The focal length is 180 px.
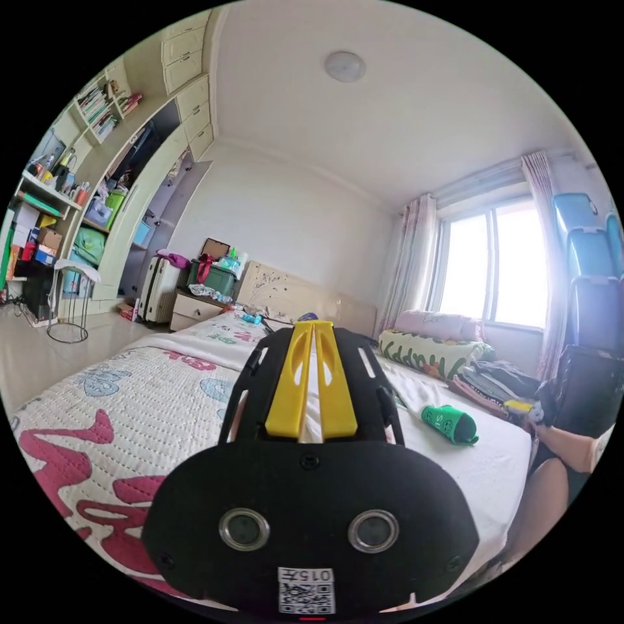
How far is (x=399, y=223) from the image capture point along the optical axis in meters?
4.787

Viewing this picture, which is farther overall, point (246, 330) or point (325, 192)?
point (325, 192)

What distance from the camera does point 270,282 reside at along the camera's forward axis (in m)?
4.074

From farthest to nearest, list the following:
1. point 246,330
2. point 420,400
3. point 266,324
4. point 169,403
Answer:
point 266,324
point 246,330
point 420,400
point 169,403

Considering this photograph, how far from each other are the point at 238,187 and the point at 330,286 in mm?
3493

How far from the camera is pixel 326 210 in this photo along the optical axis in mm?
4390

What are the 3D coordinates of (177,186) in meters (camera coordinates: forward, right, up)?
(2.948, -3.362, 3.190)

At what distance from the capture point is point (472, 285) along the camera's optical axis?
2942mm

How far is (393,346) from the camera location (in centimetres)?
277.6

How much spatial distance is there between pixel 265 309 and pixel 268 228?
6.622 feet

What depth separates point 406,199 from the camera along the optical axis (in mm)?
4336

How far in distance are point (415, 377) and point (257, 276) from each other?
365.8 cm

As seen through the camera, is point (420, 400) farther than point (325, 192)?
No

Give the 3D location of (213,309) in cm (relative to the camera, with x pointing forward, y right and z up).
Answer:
(284.9, -175.9, 13.8)

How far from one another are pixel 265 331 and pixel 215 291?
1.817 m

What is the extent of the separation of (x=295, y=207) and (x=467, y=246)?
432.8 cm

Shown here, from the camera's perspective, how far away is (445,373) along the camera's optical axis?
71.21 inches

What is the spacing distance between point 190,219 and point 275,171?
250.7 centimetres

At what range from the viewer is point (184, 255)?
3.325m

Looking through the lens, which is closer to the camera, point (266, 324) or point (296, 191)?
point (266, 324)

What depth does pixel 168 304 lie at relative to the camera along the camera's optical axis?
9.635 ft

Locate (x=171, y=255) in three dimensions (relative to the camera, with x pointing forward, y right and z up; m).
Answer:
(2.738, -2.794, 1.211)

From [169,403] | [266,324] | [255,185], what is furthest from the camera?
[255,185]
